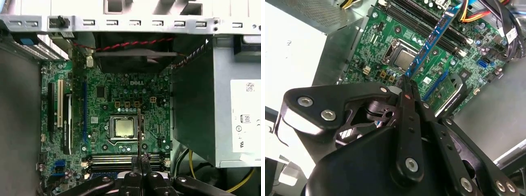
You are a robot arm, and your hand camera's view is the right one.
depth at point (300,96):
0.08 m.
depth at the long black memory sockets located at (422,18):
0.25 m.
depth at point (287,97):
0.07 m.
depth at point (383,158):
0.07 m.
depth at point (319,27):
0.14 m.
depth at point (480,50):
0.27 m.
